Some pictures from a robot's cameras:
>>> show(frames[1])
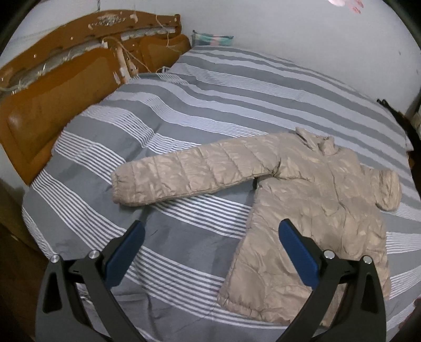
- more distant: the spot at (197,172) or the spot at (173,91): spot at (173,91)
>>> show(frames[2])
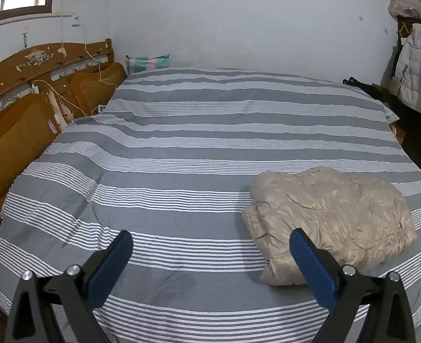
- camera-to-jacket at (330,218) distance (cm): 33.0
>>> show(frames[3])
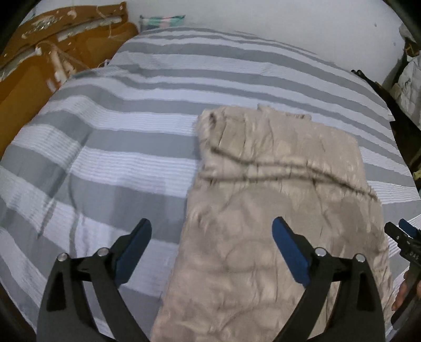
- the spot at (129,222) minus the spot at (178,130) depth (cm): -15.2
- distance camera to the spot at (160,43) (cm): 64.5
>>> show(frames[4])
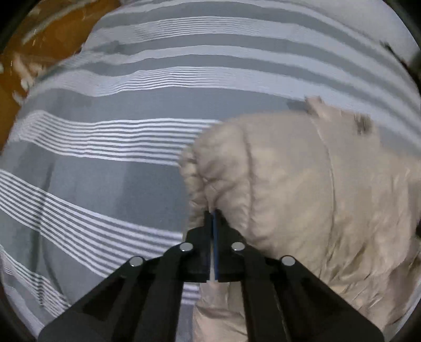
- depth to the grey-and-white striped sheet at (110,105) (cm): 27.8
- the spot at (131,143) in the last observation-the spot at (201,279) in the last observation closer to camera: spot at (201,279) in the last observation
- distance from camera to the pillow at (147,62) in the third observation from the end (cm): 140.4
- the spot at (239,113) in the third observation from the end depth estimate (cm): 103.2
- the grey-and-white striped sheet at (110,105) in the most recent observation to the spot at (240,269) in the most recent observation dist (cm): 36.2
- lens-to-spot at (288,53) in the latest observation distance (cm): 33.7
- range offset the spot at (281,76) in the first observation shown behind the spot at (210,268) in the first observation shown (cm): 52.2
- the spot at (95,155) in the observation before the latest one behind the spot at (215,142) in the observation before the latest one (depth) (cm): 6.5
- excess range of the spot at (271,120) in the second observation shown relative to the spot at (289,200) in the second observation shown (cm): 61.4
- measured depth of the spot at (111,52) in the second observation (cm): 131.4
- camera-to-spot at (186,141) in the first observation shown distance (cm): 51.4
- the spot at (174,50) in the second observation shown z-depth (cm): 139.1
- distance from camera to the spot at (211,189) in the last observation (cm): 13.4
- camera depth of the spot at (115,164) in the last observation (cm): 21.8
